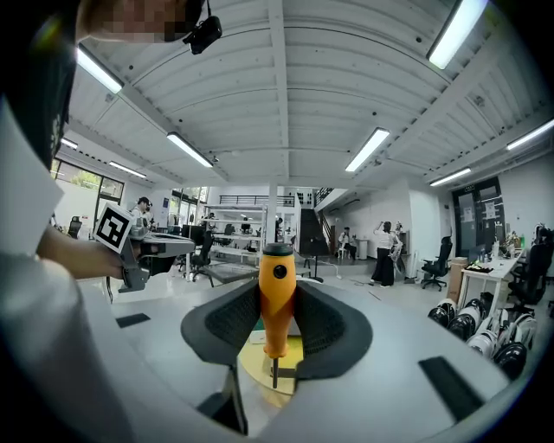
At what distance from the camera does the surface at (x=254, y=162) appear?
The surface at (x=254, y=162) is at a depth of 3.12 m.
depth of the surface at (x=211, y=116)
The distance from the camera to the surface at (x=211, y=116) is 1.62 m.
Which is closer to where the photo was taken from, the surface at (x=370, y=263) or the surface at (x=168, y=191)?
In the depth comparison of the surface at (x=370, y=263) and the surface at (x=168, y=191), the closer one is the surface at (x=370, y=263).
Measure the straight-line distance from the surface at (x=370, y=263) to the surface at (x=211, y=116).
The distance of the surface at (x=370, y=263) from the surface at (x=211, y=116) is about 5.29 m.
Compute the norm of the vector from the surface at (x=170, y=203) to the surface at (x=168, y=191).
The direct distance between the surface at (x=170, y=203) and the surface at (x=168, y=191) works out to 0.64 m.
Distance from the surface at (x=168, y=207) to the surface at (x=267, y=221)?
The distance of the surface at (x=267, y=221) from the surface at (x=168, y=207) is about 5.68 m.
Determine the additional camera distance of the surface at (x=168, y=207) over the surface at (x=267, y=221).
Subtracting the depth of the surface at (x=267, y=221) from that of the surface at (x=168, y=207) gives 1.85 m.
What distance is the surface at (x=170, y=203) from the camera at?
The surface at (x=170, y=203) sits 5.72 m from the camera.
